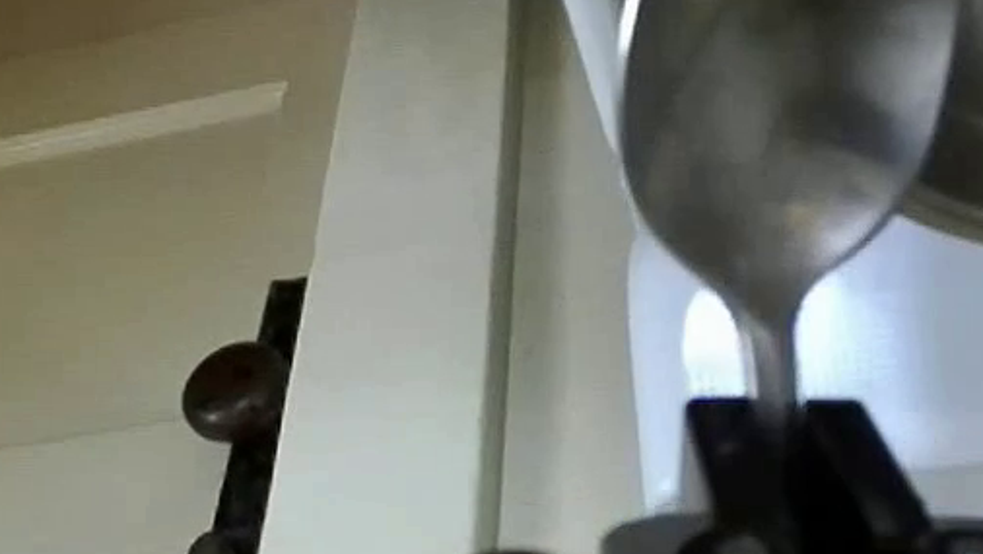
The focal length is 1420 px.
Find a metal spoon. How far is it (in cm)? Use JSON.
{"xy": [787, 26], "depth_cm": 16.9}
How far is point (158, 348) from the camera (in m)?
0.825
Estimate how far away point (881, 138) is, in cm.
17.1
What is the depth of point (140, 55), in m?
1.024
